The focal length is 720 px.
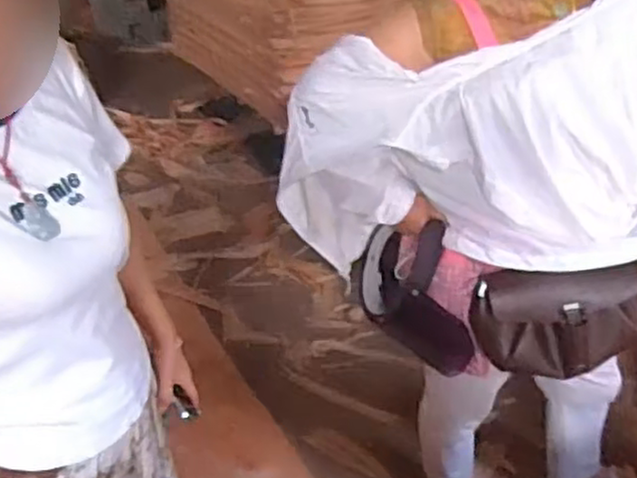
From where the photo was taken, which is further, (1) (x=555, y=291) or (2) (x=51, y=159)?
(1) (x=555, y=291)

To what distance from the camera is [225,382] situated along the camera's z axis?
7.480 feet

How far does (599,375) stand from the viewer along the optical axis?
1572mm

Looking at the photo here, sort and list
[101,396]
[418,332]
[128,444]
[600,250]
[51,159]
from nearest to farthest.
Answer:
[51,159] → [101,396] → [128,444] → [600,250] → [418,332]

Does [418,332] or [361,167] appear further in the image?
[418,332]

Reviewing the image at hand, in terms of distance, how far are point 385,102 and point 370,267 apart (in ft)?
1.16

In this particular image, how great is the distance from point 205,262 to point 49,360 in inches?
75.32

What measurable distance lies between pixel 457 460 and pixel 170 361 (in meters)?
0.92

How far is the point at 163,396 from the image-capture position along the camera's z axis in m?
1.04

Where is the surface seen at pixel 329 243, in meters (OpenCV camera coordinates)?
(0.020, 0.010, 1.338)

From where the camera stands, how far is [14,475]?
0.78 m

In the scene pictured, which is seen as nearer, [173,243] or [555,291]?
[555,291]

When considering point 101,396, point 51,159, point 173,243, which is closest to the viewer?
point 51,159

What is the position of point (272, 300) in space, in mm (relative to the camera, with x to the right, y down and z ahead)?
(-167, 223, 2601)

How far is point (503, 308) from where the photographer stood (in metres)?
1.17

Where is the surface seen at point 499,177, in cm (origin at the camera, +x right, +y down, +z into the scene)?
(27.1, -9.1, 109.5)

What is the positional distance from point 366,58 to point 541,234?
0.37 m

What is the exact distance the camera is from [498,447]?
1.92 meters

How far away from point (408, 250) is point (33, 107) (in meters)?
0.72

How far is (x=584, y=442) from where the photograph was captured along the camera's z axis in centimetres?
170.3

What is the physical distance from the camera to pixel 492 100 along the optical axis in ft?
3.51

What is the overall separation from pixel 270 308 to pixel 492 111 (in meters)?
1.65

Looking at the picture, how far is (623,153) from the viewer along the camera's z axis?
1.11 metres
